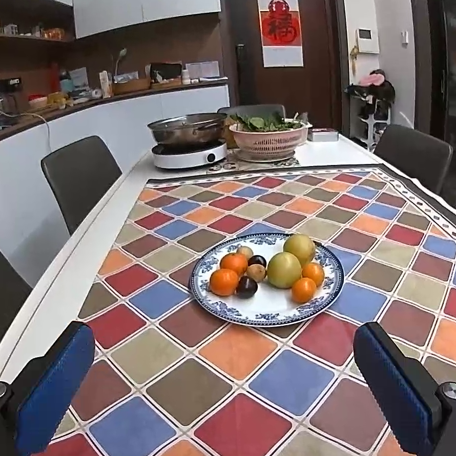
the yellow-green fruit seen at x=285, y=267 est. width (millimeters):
46
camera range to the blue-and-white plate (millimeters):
396
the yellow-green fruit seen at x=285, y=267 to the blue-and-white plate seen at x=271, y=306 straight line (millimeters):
56
